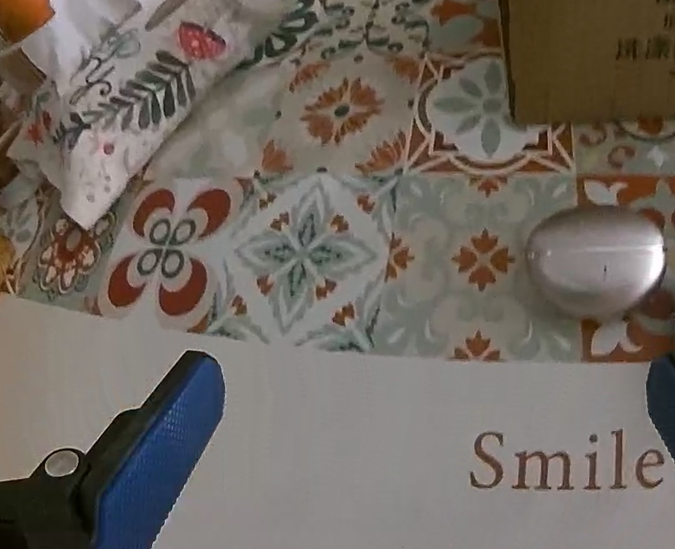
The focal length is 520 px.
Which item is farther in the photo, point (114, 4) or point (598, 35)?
point (114, 4)

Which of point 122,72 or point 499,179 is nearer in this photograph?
point 499,179

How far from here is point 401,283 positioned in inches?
9.79

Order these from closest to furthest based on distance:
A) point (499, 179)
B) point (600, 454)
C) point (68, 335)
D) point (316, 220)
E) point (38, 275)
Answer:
point (600, 454), point (499, 179), point (316, 220), point (68, 335), point (38, 275)

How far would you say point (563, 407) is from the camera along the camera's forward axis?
0.651 ft

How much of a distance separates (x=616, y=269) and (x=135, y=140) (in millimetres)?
294

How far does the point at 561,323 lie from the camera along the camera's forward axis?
0.214 m

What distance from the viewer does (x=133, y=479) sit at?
80mm

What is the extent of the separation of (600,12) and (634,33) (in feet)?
0.072

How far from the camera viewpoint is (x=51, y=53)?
0.917 feet

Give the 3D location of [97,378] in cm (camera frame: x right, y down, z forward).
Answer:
(-14.6, 6.5, 28.3)

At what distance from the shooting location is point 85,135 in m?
0.300

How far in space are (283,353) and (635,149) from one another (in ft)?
0.703

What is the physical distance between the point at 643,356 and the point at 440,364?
0.091m

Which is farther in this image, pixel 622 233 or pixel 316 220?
pixel 316 220

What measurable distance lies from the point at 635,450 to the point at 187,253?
25.7 centimetres

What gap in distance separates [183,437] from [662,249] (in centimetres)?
19.9

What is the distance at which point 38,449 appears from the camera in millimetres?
276

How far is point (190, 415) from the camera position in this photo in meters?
0.104

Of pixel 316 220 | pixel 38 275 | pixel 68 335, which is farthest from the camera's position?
pixel 38 275

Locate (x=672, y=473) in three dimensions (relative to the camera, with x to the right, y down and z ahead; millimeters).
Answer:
(132, 88, 169)

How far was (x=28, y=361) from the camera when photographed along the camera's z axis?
0.309 m

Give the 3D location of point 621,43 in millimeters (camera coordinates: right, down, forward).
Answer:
(130, -107, 195)
